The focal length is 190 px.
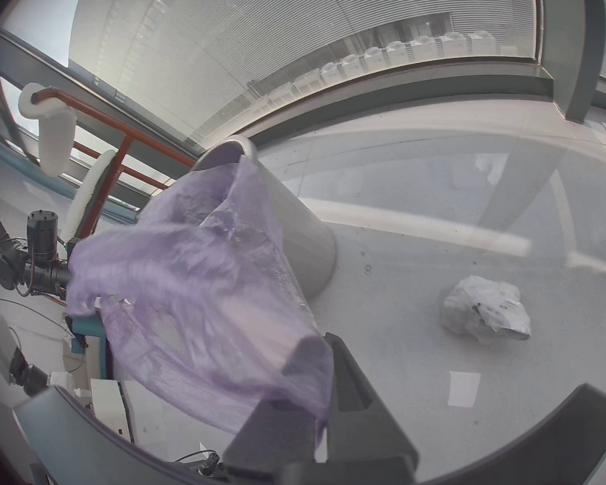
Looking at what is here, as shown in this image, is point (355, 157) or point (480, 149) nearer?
point (480, 149)

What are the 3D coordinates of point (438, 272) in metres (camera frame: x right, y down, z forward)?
(0.196, 0.045, 0.238)

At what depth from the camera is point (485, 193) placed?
21.8cm

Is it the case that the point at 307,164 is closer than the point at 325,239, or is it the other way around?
the point at 325,239

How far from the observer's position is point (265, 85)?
1.595 feet

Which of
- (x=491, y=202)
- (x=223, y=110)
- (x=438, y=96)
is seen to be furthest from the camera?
(x=223, y=110)

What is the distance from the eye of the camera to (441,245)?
245 mm

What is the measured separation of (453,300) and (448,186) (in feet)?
0.607

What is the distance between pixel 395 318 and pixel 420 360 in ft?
0.238

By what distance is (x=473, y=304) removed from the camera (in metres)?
0.162

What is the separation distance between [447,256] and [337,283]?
187mm

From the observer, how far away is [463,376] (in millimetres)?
172

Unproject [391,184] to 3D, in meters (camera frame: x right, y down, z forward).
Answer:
(0.162, -0.108, 0.323)

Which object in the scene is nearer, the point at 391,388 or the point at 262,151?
the point at 391,388

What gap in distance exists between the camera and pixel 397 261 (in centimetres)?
28.0

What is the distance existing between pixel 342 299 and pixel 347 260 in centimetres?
6.9

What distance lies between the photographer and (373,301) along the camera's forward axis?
0.285 meters

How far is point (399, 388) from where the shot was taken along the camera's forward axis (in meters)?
0.218

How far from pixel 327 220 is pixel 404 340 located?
25.7cm

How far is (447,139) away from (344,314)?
14.84 inches

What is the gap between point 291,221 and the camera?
0.245 meters

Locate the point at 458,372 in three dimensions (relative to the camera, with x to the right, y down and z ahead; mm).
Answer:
(206, 179, 179)

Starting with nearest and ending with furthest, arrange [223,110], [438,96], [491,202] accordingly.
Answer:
[491,202], [438,96], [223,110]
